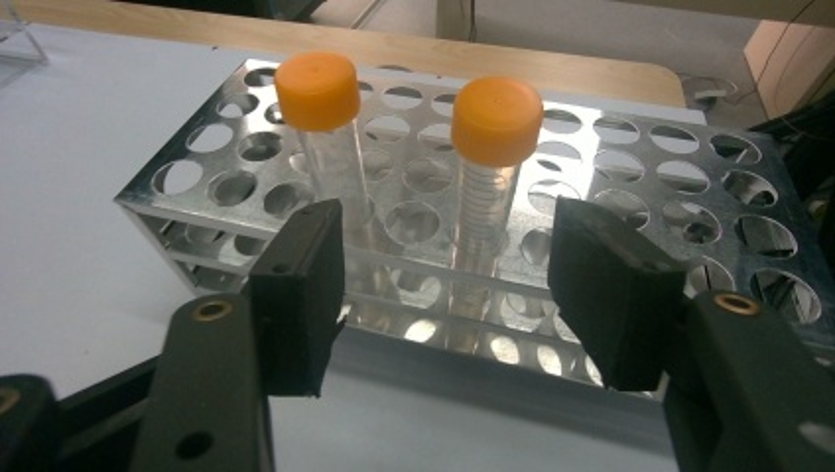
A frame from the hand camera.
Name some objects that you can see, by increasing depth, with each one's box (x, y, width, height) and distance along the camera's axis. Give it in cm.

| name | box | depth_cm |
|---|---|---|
| orange-capped plastic tube | [451, 77, 93, 90] | 9.3 |
| orange-capped plastic tube | [274, 51, 86, 81] | 10.1 |
| metal test tube rack | [116, 61, 719, 323] | 15.2 |

